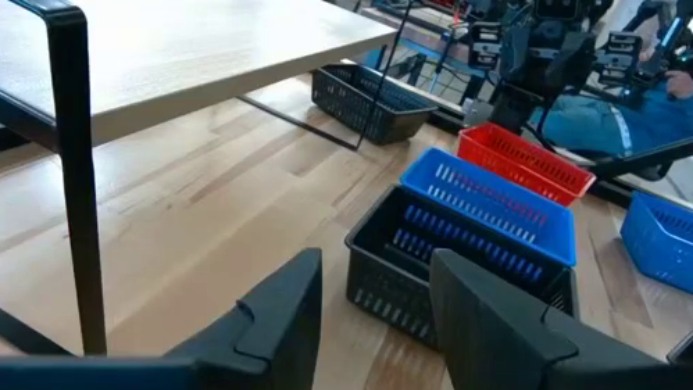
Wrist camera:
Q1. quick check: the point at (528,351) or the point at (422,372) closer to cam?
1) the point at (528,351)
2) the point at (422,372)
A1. 1

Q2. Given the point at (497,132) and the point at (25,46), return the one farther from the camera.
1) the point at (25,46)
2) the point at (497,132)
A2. 2

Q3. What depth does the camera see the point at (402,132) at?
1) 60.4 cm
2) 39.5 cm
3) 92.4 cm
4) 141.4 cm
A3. 1

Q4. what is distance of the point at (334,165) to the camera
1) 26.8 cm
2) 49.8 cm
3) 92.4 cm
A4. 2

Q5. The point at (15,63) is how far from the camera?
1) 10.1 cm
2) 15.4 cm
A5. 2

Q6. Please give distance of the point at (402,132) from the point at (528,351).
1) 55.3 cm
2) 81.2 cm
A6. 1

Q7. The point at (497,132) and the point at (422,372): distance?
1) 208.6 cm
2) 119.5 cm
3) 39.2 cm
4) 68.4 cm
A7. 3

